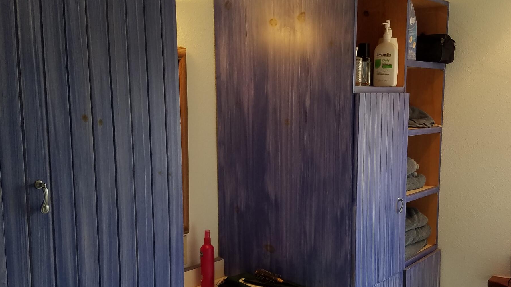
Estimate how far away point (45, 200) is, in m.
1.169
